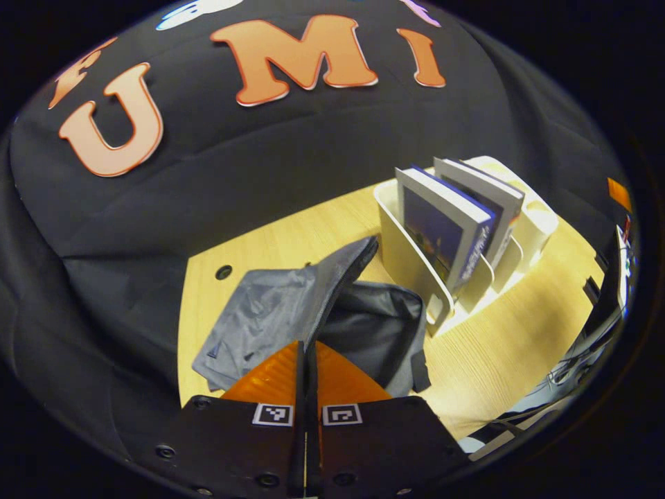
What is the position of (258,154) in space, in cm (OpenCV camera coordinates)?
(-17.2, -26.6, 47.5)

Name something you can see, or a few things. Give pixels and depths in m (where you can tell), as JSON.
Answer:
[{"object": "white bookshelf", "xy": [413, 278], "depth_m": 0.335}, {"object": "grey schoolbag", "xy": [267, 312], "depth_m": 0.373}, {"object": "wooden table", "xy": [504, 347]}, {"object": "grey book", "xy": [483, 193], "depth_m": 0.256}, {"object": "blue book", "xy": [440, 231], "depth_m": 0.263}]

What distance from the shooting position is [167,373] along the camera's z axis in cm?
58.3

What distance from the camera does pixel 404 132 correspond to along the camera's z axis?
0.605 metres

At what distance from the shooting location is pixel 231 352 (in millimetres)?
314

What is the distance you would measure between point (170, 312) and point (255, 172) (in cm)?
63.2

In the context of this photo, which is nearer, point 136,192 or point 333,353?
point 333,353

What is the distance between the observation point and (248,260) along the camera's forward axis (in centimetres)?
55.7

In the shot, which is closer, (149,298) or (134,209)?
(134,209)

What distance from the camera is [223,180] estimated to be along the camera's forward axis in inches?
18.94

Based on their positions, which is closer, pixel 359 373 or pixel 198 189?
pixel 359 373

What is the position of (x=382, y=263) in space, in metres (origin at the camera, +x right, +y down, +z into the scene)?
(0.112, 0.035, 0.479)

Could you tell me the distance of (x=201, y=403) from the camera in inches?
2.12

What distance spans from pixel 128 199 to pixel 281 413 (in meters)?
0.616

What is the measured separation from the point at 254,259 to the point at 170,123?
448 mm

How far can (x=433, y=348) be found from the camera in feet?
1.058

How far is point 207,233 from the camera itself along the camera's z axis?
0.569 m

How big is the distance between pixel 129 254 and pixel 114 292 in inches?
7.57
